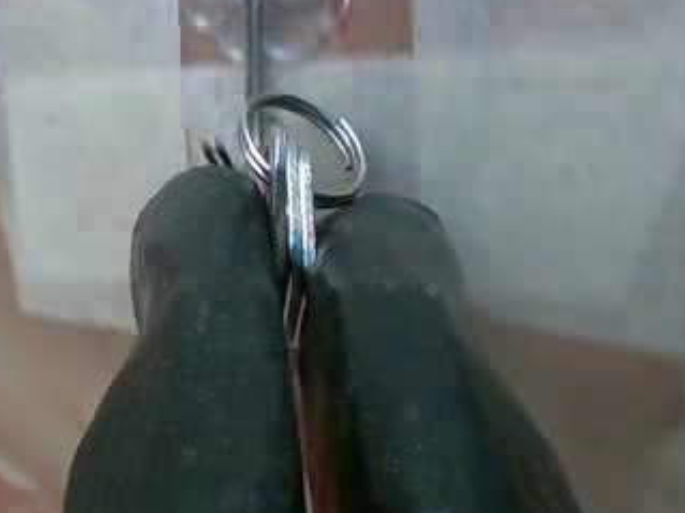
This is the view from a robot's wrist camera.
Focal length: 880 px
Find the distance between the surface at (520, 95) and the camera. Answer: 101 mm
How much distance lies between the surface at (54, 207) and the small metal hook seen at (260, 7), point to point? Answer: 45 mm
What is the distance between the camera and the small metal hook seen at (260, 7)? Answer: 103 mm
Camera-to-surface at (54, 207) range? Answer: 123 mm
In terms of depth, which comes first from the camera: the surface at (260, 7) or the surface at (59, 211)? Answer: the surface at (260, 7)
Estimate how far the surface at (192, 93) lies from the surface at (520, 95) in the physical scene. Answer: 40 mm
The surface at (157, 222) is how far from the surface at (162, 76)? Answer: 20 mm
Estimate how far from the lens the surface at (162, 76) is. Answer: 109 mm
